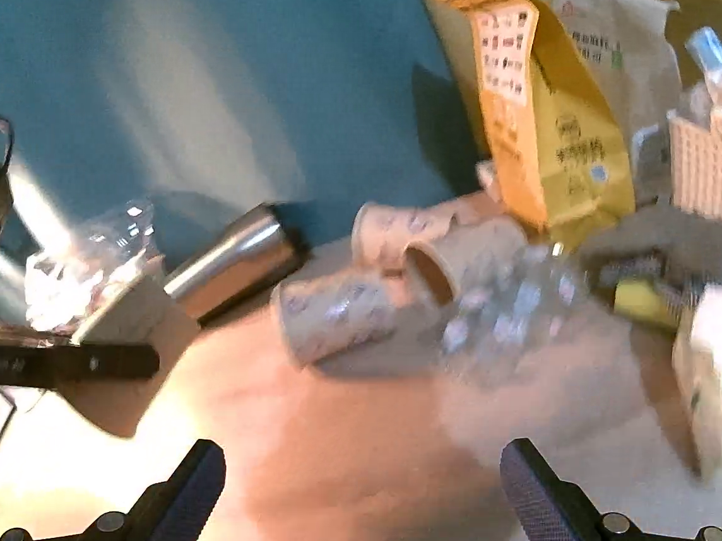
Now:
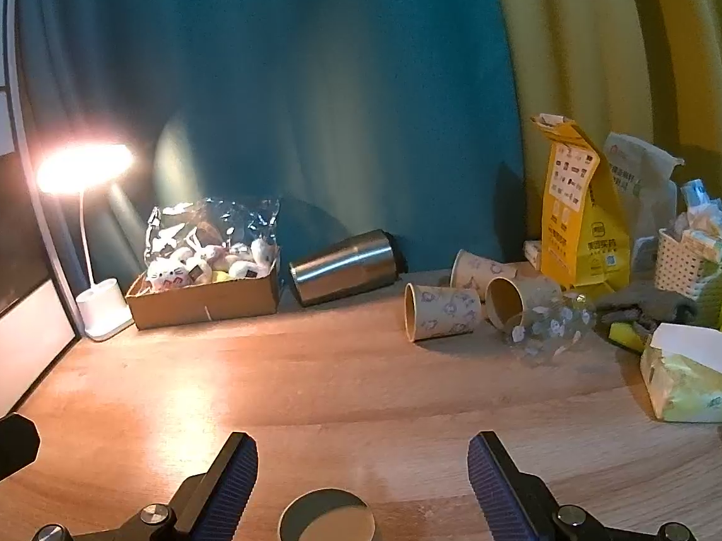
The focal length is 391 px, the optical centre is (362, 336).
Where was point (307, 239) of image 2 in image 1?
[200, 234]
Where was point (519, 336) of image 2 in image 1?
[458, 337]
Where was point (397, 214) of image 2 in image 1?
[284, 175]
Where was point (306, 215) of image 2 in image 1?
[188, 206]
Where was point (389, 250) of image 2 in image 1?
[276, 229]
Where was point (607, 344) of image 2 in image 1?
[613, 321]
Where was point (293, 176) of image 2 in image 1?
[152, 169]
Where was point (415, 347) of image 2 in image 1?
[306, 376]
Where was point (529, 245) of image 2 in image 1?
[482, 167]
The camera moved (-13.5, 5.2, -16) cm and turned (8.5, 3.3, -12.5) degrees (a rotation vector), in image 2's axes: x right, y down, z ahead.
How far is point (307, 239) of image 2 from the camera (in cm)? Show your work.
In image 1: (200, 234)
Lens distortion: too large to triangulate
Depth: about 65.5 cm
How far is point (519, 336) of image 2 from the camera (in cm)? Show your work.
In image 1: (458, 337)
Lens distortion: too large to triangulate
Depth: about 42.6 cm
